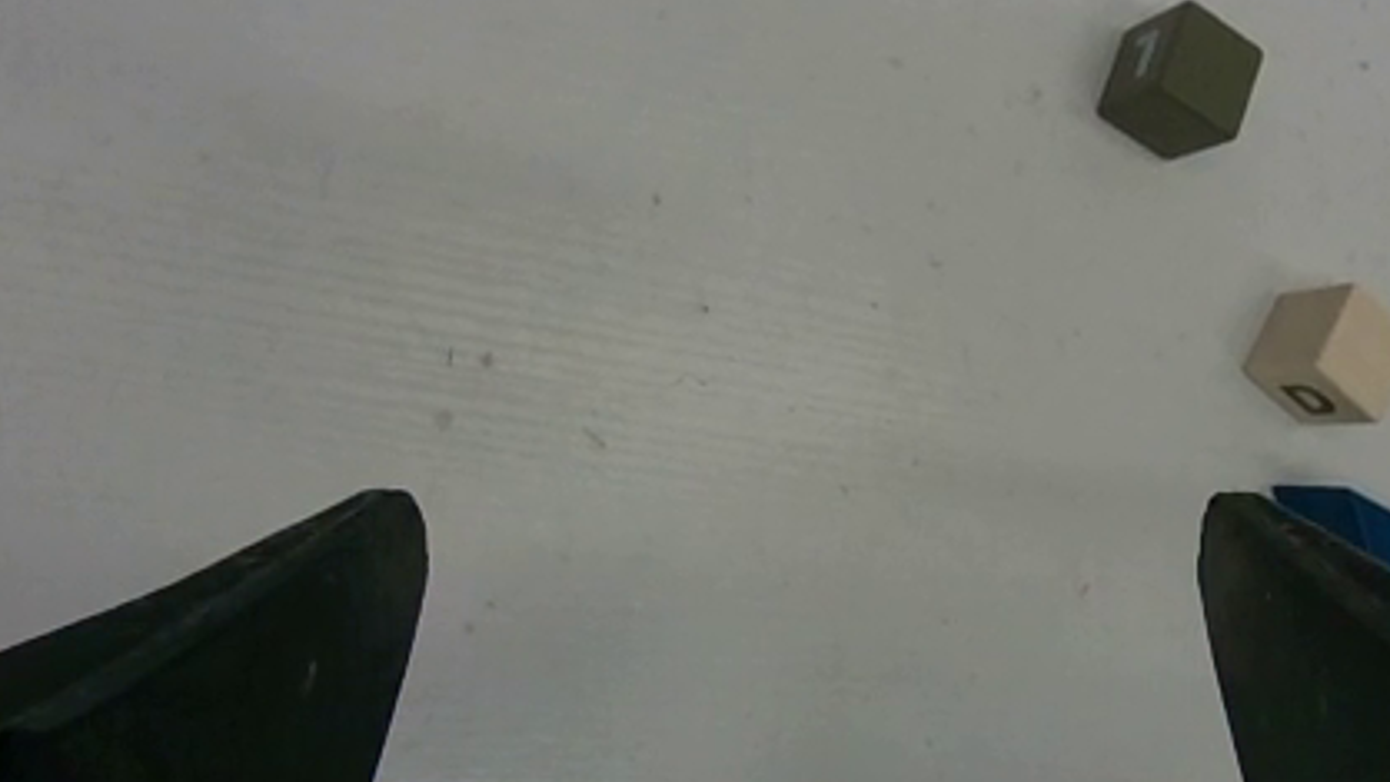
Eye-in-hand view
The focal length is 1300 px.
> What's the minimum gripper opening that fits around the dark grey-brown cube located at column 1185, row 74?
0.041 m
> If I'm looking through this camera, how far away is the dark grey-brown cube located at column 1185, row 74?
0.349 m
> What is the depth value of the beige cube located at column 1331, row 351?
0.365 m
